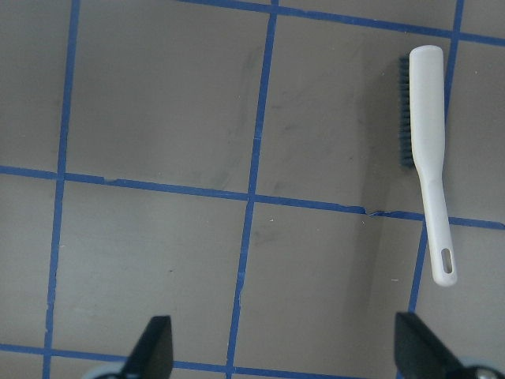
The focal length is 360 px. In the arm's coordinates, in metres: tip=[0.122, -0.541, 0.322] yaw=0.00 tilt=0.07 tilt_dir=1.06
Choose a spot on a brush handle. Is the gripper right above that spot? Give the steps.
Brush handle: pixel (427, 58)
Where the gripper would land: (256, 225)
Gap right in the image: about 0.197 m
Gap up in the image: about 0.196 m
Image right, in the arm's axes = (cos(yaw), sin(yaw)) = (cos(0.00), sin(0.00)) = (1.000, 0.000)
Image up, in the arm's axes = (-sin(yaw), cos(yaw)) = (0.000, 1.000)
Move = gap right * image right + gap up * image up = 0.197 * (1.000, 0.000) + 0.196 * (0.000, 1.000) = (0.197, 0.196) m
Goal = tip + move = (0.122, -0.541) + (0.197, 0.196) = (0.319, -0.345) m
Distance to move = sqrt(0.197^2 + 0.196^2) = 0.278 m
Lined up (within 0.02 m)? 0.278 >= 0.02, so no
